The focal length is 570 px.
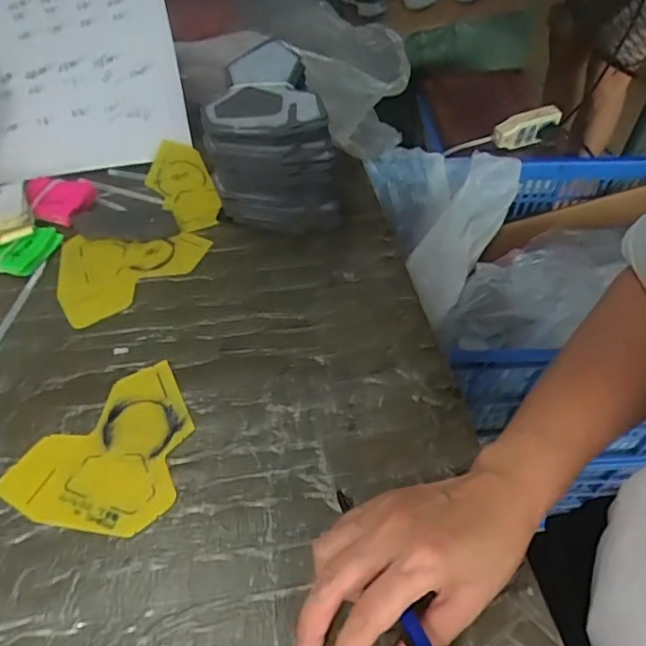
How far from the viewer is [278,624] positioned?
322 mm

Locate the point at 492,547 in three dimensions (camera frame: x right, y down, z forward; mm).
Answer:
(90, 120, 304)

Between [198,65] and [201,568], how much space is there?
48.8 cm

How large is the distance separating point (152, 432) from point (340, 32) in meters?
0.61

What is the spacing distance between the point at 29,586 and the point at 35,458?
82 millimetres

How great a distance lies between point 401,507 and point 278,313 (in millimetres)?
209

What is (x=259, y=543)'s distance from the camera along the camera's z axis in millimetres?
350

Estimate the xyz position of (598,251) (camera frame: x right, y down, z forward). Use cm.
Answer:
(46.2, -12.0, 95.4)

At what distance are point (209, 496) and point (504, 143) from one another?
821mm

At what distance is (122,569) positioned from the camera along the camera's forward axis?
0.34m

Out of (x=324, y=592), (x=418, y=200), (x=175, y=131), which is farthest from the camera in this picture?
(x=418, y=200)

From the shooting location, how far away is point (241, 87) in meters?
0.47

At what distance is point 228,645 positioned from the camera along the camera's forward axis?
31.4 centimetres

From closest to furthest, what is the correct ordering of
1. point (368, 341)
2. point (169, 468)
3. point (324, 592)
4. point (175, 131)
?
point (324, 592), point (169, 468), point (368, 341), point (175, 131)

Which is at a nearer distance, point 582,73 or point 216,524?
point 216,524

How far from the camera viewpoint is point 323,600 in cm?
29.5

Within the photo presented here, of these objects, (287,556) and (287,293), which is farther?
(287,293)

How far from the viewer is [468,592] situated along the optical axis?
0.991 ft

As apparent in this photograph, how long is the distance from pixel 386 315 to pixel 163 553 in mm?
240

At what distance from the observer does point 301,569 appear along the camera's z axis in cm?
34.0

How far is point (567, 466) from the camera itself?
0.34 meters

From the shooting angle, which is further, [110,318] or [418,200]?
[418,200]

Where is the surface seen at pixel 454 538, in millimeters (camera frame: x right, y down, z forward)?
(67, 110, 292)
